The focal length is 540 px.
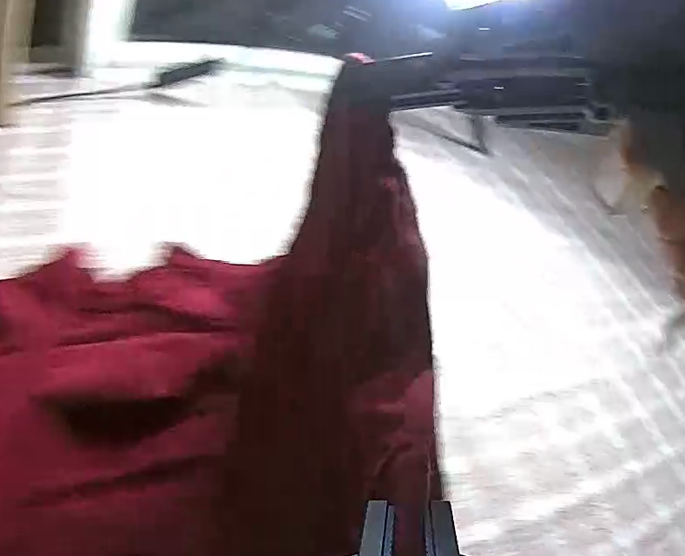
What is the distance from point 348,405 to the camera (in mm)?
169

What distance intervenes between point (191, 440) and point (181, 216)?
0.202 m

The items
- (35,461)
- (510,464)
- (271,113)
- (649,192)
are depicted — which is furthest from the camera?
(271,113)

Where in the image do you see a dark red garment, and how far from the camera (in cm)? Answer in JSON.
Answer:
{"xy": [11, 482], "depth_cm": 20.2}

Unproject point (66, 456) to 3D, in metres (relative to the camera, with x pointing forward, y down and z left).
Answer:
(0.220, 0.078, 0.135)

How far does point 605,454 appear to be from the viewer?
0.315 meters

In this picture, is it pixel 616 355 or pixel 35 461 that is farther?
pixel 616 355

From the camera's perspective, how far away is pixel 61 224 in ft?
1.187

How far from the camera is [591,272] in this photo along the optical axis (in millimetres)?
485

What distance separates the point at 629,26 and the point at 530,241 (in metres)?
0.392

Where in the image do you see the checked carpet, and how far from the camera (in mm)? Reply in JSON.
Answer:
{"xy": [592, 395], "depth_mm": 356}

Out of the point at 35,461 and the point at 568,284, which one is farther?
the point at 568,284

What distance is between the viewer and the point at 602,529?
0.269 metres

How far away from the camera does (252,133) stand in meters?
0.519

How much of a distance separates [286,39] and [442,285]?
43.6cm

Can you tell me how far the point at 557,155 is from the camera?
2.261 feet

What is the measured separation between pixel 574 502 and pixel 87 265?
0.335 meters

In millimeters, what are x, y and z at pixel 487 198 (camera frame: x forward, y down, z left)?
(536, -86, -147)

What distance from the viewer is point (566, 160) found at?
681 mm
